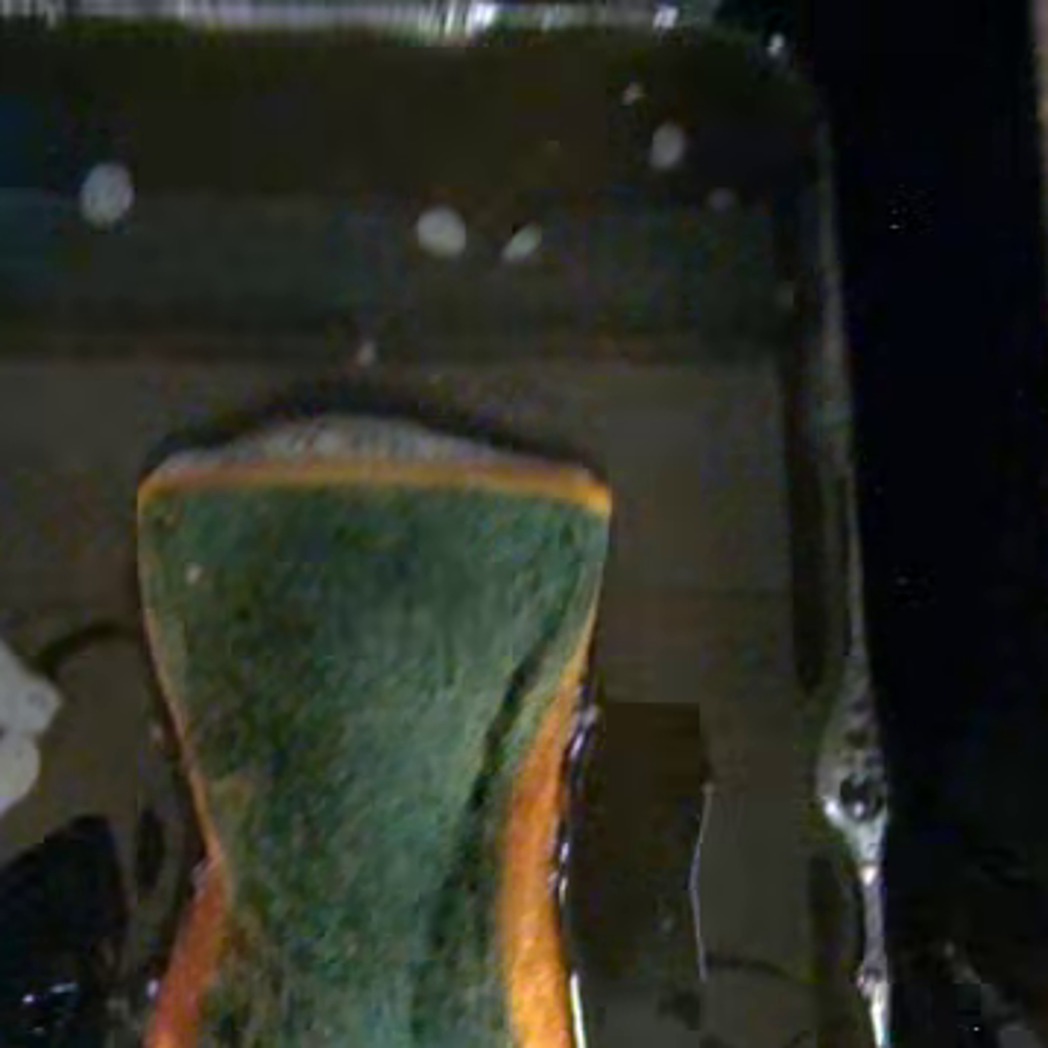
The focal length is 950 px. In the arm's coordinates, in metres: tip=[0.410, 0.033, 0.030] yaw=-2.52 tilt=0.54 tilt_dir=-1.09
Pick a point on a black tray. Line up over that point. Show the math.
Black tray: at (747, 586)
Where the gripper would land: (497, 836)
Error right in the image: about 0.037 m
Error up in the image: about 0.029 m
Image right, in the arm's axes = (cos(yaw), sin(yaw)) = (cos(-2.52), sin(-2.52)) = (-0.813, -0.582)
Image up, in the arm's axes = (-sin(yaw), cos(yaw)) = (0.582, -0.813)
Move = error right * image right + error up * image up = 0.037 * (-0.813, -0.582) + 0.029 * (0.582, -0.813) = (-0.013, -0.045) m
Target = tip + move = (0.410, 0.033) + (-0.013, -0.045) = (0.397, -0.012) m
Length of the move = sqrt((-0.013)^2 + (-0.045)^2) = 0.047 m
Lined up already (within 0.02 m)? 0.047 >= 0.02, so no
